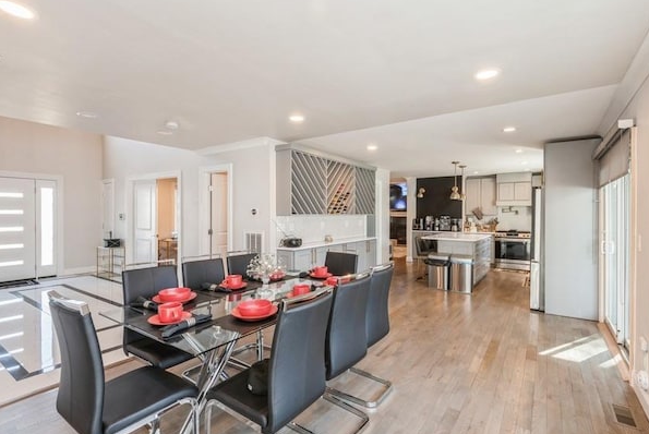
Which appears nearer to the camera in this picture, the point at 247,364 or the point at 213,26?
the point at 213,26

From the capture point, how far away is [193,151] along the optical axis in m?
5.77

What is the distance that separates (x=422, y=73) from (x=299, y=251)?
3.13 meters

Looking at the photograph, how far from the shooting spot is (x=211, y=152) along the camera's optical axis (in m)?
5.50

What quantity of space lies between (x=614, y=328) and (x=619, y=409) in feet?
6.11

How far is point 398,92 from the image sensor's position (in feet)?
9.69

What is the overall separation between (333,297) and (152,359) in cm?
126

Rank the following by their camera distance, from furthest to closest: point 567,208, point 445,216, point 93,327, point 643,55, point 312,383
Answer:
point 445,216 → point 567,208 → point 643,55 → point 312,383 → point 93,327

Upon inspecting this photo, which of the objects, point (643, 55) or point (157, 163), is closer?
point (643, 55)

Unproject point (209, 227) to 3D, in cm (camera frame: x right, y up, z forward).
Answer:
(-197, -18, 563)

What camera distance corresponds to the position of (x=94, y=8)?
5.79 ft

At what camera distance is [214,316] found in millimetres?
2107

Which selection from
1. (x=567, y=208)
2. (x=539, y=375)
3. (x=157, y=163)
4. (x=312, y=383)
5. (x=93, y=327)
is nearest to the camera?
(x=93, y=327)

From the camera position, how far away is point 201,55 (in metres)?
2.29

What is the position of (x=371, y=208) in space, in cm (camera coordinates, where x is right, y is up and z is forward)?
(107, 19, 738)

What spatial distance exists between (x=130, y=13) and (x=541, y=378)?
3.94 metres

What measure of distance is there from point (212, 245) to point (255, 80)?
3.64 m

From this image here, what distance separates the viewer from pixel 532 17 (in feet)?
5.93

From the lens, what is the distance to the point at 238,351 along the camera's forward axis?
10.7ft

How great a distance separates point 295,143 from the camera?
5.01m

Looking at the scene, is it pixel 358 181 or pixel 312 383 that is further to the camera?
pixel 358 181

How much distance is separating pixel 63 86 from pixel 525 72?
3.83 metres

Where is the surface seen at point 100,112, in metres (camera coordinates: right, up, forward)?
(-2.43, 1.13, 3.58)
